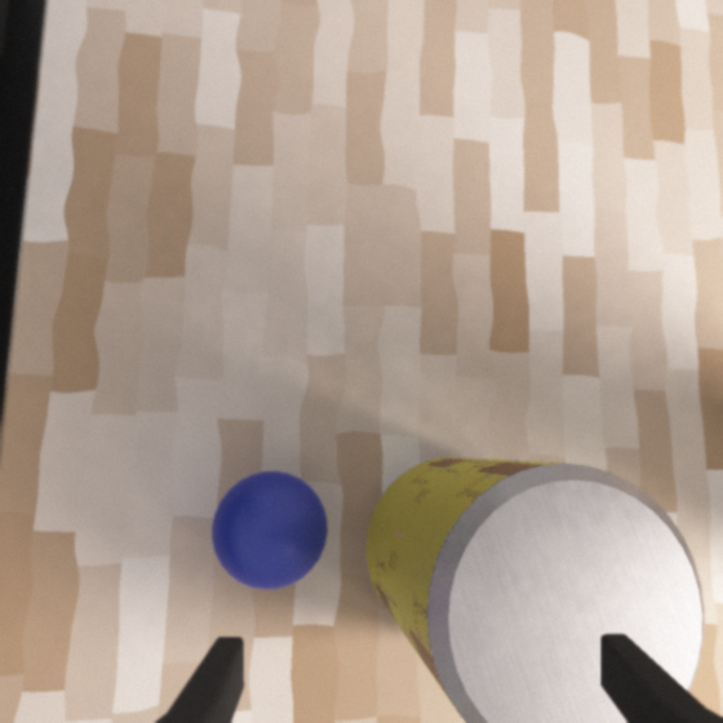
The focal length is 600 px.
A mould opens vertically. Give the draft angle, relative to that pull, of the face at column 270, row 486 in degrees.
37°.
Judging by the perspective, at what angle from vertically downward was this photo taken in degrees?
11°.
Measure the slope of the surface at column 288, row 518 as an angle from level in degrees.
24°.
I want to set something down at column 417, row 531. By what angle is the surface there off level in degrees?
90°.
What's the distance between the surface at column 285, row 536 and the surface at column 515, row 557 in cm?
8.7 cm.
